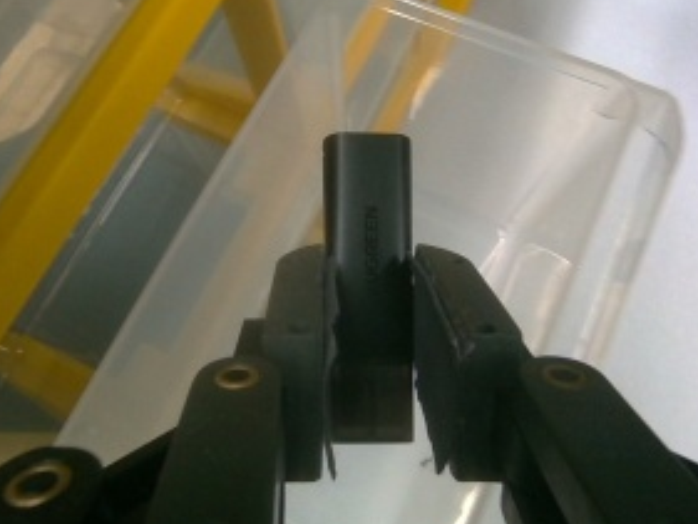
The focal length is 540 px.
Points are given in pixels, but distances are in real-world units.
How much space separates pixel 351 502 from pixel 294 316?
0.22 metres

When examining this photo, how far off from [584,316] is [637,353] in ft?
0.10

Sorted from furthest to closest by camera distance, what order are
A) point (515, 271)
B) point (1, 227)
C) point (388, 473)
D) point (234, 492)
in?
point (515, 271), point (388, 473), point (1, 227), point (234, 492)

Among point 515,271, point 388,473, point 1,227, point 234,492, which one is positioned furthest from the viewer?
point 515,271

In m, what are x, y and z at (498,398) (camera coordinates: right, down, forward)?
(0.021, 0.019, 0.076)

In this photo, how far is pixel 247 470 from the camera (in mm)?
55

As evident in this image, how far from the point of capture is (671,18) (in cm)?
34.7

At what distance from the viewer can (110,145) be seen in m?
0.09

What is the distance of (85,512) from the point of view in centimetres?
5.3

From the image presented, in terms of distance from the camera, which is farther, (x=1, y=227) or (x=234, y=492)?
(x=1, y=227)

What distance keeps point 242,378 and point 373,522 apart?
22.6 centimetres

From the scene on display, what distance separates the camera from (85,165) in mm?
90

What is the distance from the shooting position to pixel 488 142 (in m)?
0.33

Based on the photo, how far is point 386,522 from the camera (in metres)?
0.27

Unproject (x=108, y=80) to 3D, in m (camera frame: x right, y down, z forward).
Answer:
(-0.041, -0.031, 0.090)

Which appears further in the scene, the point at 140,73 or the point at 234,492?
the point at 140,73

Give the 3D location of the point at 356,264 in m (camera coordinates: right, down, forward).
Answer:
(0.001, 0.000, 0.094)

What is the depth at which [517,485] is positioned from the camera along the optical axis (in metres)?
0.07

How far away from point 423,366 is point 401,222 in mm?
25

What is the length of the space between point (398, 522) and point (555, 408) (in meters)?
0.23

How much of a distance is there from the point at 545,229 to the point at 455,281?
23.9cm

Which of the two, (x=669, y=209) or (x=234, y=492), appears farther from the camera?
(x=669, y=209)

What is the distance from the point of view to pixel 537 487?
6.9cm
